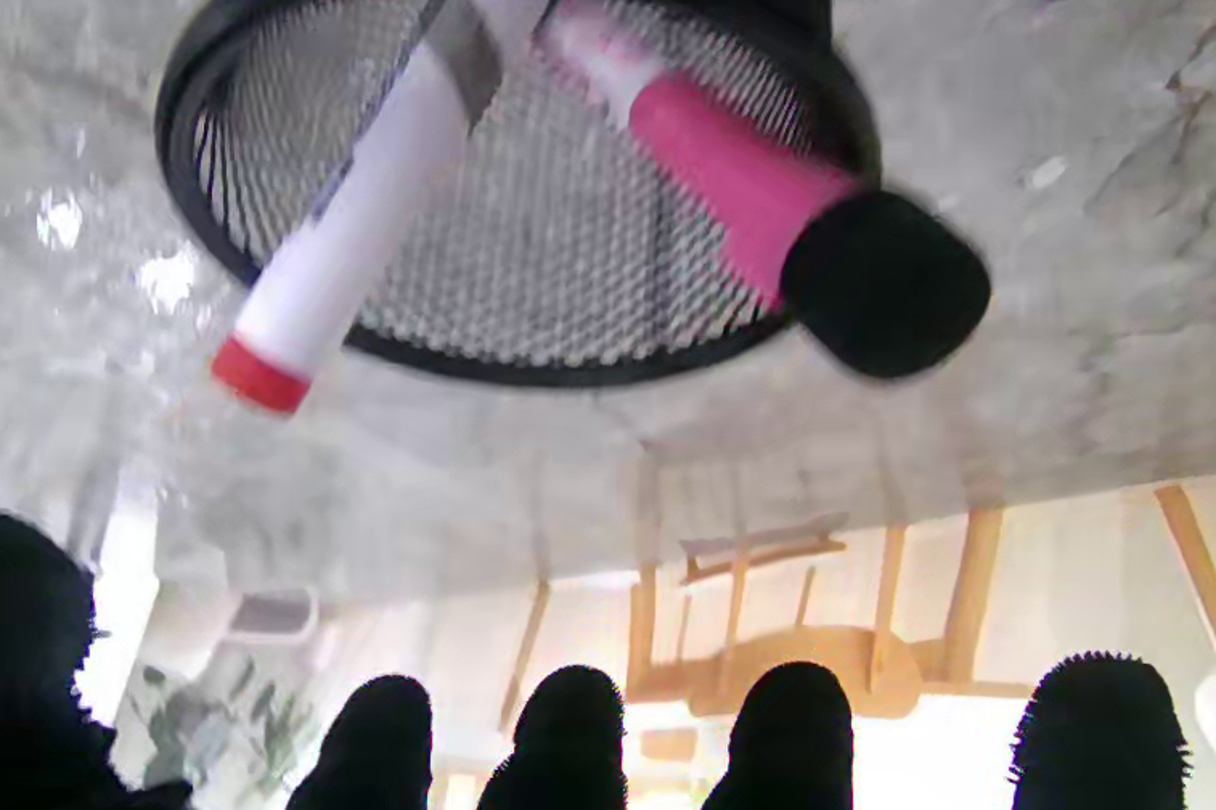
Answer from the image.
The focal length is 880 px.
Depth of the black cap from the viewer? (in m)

Roughly 0.082 m

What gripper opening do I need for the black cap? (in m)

Roughly 0.018 m

